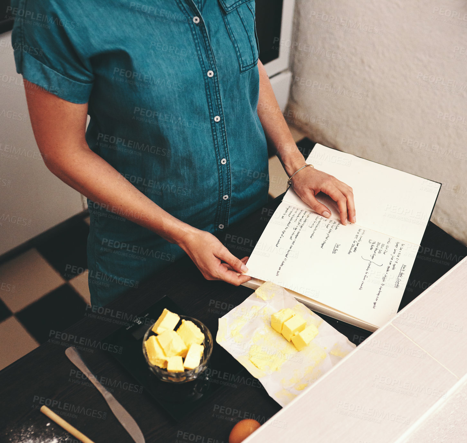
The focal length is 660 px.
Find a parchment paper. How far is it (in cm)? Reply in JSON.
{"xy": [273, 345], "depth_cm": 105.9}
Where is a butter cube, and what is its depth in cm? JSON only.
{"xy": [155, 353], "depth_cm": 100.5}
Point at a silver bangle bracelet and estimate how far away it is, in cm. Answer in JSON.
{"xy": [294, 173], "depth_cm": 132.5}
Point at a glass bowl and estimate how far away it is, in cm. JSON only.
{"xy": [186, 372], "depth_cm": 100.8}
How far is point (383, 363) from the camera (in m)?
0.95
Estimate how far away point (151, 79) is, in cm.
110.0
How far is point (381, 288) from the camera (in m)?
1.13
